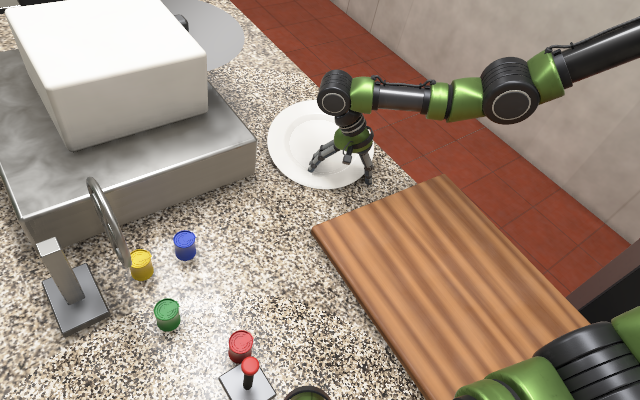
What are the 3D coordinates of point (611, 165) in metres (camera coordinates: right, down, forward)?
(1.550, -0.183, 2.331)

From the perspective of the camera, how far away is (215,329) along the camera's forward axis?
2.661ft

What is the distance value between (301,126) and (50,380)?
77.4 centimetres

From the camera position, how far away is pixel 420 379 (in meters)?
0.79

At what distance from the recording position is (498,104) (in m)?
0.83

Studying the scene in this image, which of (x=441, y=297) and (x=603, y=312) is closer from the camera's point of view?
(x=441, y=297)

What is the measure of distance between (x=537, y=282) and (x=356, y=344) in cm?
44.7

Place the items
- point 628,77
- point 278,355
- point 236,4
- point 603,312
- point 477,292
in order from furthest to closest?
point 236,4 > point 628,77 > point 603,312 > point 477,292 > point 278,355

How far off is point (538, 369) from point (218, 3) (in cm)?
152.5

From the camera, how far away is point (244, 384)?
72.6 centimetres

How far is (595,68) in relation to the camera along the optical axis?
77.3cm

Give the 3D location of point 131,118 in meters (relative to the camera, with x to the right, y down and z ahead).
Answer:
(-0.381, -0.165, 0.887)

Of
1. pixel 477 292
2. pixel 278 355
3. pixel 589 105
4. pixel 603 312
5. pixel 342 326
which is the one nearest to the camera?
pixel 278 355

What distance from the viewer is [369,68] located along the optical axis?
3077 millimetres

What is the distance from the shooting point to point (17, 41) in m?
0.86

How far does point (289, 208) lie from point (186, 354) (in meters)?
0.39

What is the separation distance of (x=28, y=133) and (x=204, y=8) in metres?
0.51

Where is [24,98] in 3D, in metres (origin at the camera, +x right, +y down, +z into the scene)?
(-0.632, -0.217, 0.938)

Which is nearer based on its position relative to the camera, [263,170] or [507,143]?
[263,170]

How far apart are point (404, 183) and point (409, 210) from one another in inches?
4.50

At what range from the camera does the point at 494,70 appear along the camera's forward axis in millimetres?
849

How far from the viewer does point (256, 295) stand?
86.9cm

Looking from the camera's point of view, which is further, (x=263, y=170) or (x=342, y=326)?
(x=263, y=170)
